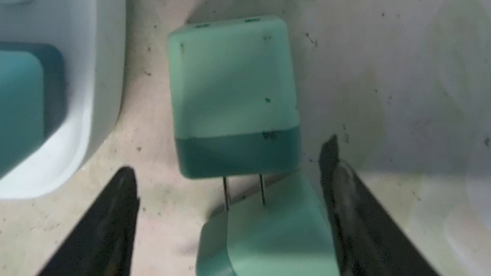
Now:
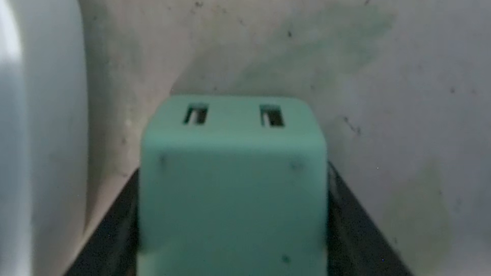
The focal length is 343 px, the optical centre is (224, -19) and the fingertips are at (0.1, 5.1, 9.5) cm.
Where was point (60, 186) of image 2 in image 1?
[109, 61]
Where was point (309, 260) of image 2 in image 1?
[283, 100]
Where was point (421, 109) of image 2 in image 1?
[361, 27]
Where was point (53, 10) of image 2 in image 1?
out of view
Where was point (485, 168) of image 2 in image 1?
[408, 72]
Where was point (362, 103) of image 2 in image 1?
[318, 23]
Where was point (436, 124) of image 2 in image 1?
[372, 39]
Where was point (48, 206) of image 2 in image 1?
[103, 67]
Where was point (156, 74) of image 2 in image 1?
[174, 0]
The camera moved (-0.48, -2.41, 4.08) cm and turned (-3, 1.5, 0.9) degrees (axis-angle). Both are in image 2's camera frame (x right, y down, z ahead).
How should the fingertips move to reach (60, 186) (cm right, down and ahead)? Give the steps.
Match in image 1: (109, 61)
Lens distortion: small
Without the rotation = (109, 61) rotated by (3, -1.5, -0.9) degrees = (101, 45)
Parallax in y = 45 - 186 = -141 px
Pixels from centre = 45 - (-19) = 64 px
Depth = (focal length * move down - pixels from centre * move ahead) / parallax = (343 * (-2.41) - 64 * 4.08) / (-141) = (-826.63 - 261.12) / (-141) = -1087.75 / (-141) = 7.7 cm
Right of the camera: about -3.7 cm
Down from the camera: about 4.3 cm
Offset = (right, down, depth) - fingertips = (-3.7, 4.3, 7.7) - (0.1, 5.1, 9.5) = (-3.8, -0.8, -1.8) cm
Would the fingertips close on that exact spot? maybe
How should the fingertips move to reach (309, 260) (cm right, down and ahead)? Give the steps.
Match in image 1: (283, 100)
Lens distortion: small
Without the rotation = (283, 100) rotated by (3, -1.5, -0.9) degrees = (275, 79)
Parallax in y = 79 - 260 = -181 px
Pixels from centre = 79 - (-19) = 98 px
Depth = (focal length * move down - pixels from centre * move ahead) / parallax = (343 * (-2.41) - 98 * 4.08) / (-181) = (-826.63 - 399.84) / (-181) = -1226.47 / (-181) = 6.8 cm
Right of the camera: about 1.7 cm
Down from the camera: about 5.1 cm
Offset = (right, down, depth) - fingertips = (1.7, 5.1, 6.8) - (0.1, 5.1, 9.5) = (1.6, 0.0, -2.7) cm
Would the fingertips close on that exact spot? maybe
